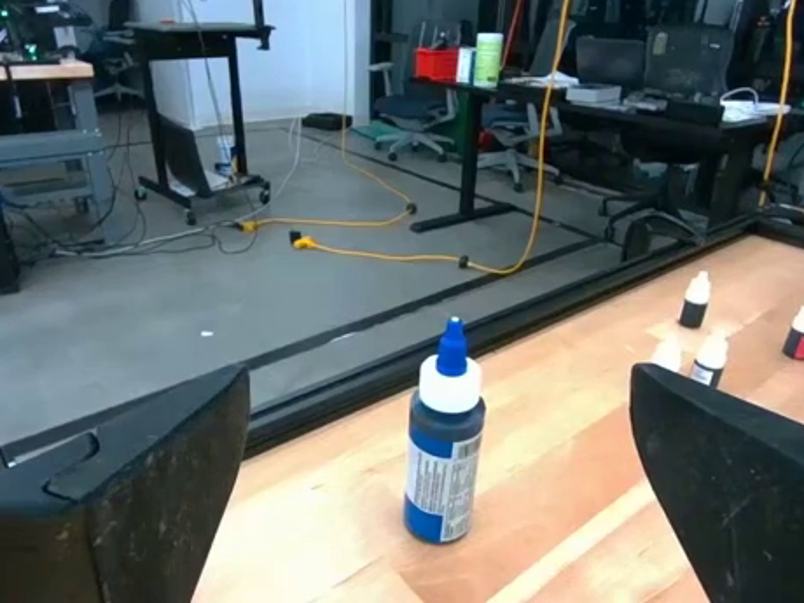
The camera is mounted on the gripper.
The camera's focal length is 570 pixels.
**What is the forward (approach-axis) distance from the jaw tips to the blue-capped bottle at x=446, y=408? Roughly is fine.**
5 inches

**In the end effector frame, what up/down move lines me up with the blue-capped bottle at x=446, y=408?
1) down by 3 inches 2) up by 3 inches**
1) down by 3 inches

**Am I to the right of the blue-capped bottle at x=446, y=408, meaning I should slide left?
1) No 2) Yes**
1) No

